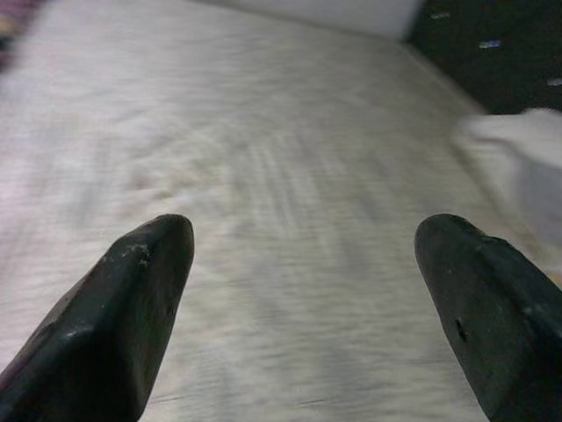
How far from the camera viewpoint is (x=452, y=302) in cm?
8.4

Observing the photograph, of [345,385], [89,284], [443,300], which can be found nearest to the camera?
[89,284]

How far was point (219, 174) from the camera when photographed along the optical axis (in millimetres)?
588

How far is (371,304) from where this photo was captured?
1.555 ft

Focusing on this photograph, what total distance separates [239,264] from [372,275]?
0.192 metres

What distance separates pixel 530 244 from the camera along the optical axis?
2.223ft

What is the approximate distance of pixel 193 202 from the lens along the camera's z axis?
1.731 feet

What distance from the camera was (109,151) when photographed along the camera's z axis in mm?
563

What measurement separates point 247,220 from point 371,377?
26.5 cm

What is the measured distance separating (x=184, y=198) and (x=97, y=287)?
483mm

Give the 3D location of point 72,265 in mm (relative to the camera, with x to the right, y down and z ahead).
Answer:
(-245, 63, 410)

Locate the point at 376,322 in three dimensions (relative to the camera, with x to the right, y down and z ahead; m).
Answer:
(0.118, 0.143, 0.455)

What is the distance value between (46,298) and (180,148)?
0.319m

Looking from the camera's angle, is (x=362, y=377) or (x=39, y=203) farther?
(x=39, y=203)

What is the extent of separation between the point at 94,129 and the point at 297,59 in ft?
2.139

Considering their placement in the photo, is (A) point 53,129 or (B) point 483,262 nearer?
(B) point 483,262

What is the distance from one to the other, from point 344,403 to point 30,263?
0.379m

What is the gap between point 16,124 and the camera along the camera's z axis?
1.825 ft

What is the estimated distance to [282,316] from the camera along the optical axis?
1.406 ft

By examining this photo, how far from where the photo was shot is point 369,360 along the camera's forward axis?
41.6cm

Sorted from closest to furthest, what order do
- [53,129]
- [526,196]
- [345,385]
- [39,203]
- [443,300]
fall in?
[443,300], [345,385], [39,203], [53,129], [526,196]

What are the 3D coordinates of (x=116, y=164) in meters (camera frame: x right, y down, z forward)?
(-0.258, -0.070, 0.546)

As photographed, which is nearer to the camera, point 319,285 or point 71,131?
point 319,285
